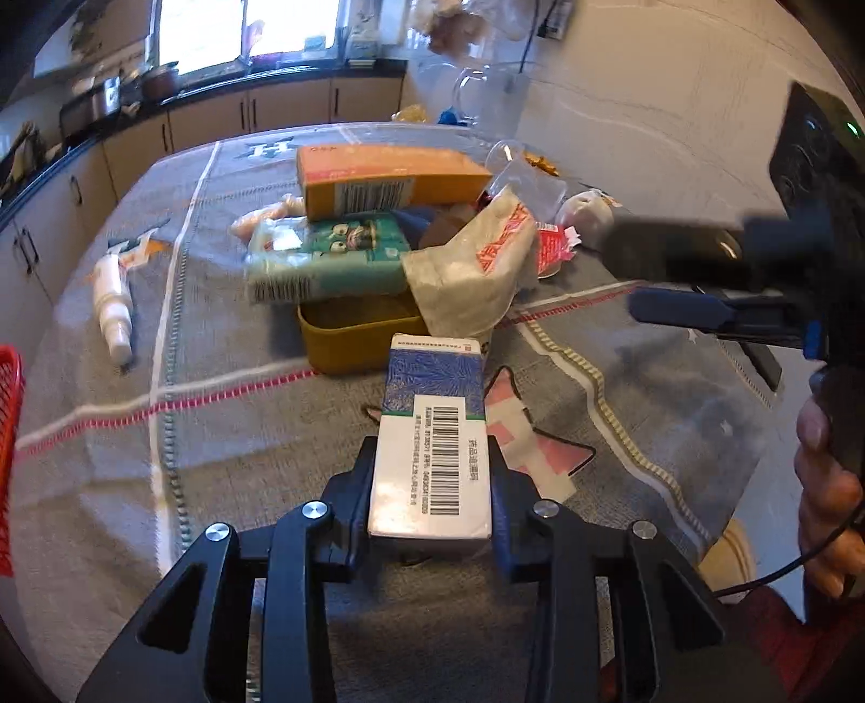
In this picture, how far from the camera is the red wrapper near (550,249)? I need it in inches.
9.5 in
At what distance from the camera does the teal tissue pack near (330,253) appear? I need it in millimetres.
135 mm
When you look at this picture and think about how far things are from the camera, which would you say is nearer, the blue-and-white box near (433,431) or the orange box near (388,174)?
the blue-and-white box
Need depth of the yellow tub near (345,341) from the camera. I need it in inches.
5.4 in
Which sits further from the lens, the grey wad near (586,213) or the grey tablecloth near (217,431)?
the grey wad
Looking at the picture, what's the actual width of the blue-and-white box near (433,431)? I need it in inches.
1.3 in
